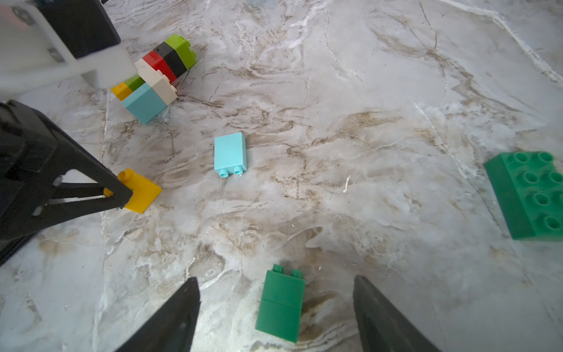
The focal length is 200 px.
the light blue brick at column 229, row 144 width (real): 3 cm
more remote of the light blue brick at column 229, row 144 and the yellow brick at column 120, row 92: the yellow brick
